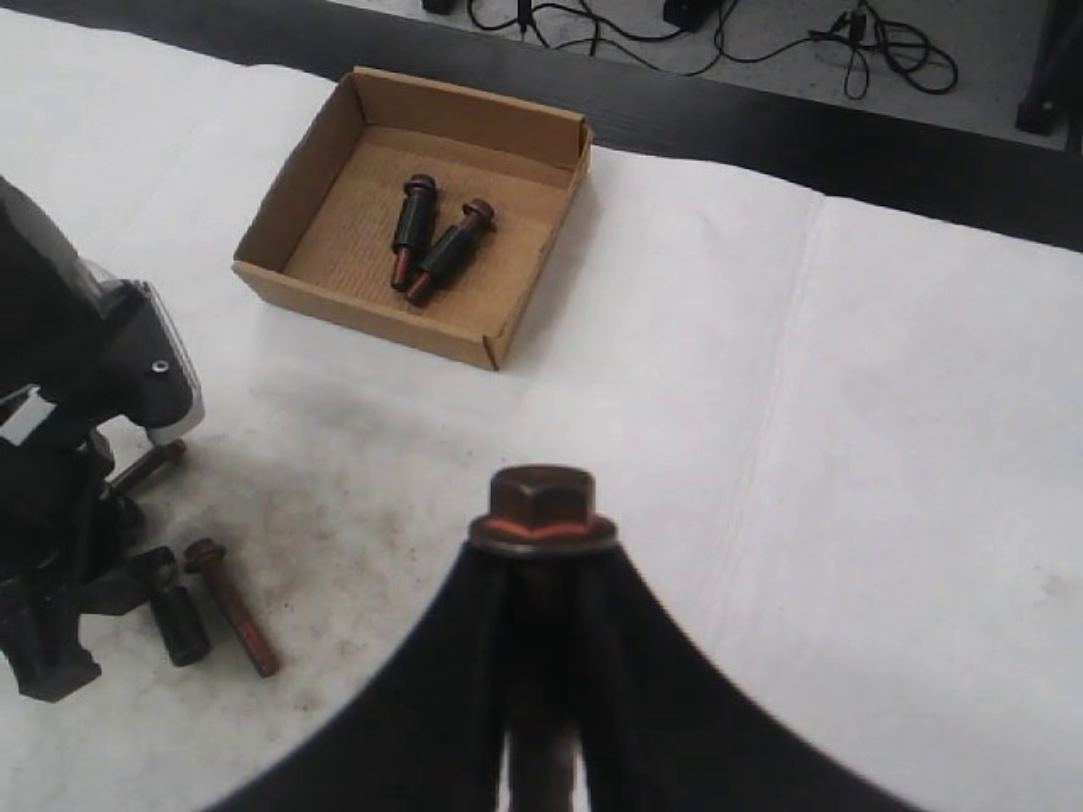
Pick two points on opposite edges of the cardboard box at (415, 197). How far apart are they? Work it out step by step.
Real size ~ 15.8 cm
Edges: (373, 334), (451, 85)
Apparent size = sqrt((451 - 373)**2 + (334 - 85)**2) = 261 px
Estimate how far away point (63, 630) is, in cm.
30.6
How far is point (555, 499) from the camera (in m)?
0.113
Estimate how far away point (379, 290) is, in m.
0.484
